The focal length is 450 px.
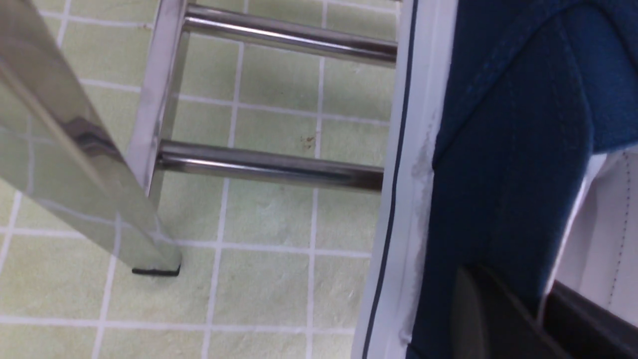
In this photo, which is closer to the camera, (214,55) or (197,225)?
(197,225)

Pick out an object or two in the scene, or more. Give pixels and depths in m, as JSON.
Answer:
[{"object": "chrome bars", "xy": [269, 167], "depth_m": 0.170}]

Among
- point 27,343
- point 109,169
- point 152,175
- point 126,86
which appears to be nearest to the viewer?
point 109,169

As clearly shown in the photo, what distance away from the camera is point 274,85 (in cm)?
26.2

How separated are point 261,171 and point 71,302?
115 mm

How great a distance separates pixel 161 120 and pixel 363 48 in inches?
3.53

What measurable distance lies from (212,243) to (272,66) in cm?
11.0

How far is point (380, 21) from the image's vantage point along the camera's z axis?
0.943ft

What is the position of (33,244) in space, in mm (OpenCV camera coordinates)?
(-135, 28, 212)

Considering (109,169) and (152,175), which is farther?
(152,175)

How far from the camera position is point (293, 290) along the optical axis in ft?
0.75

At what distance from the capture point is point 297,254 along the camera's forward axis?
235 millimetres

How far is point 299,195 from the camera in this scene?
24.4 centimetres

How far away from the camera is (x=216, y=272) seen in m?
0.22

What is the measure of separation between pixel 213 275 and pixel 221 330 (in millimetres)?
26

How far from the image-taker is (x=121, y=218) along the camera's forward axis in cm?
11.9

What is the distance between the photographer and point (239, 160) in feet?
0.55

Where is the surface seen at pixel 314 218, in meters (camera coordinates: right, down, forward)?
(-0.004, 0.018, 0.242)
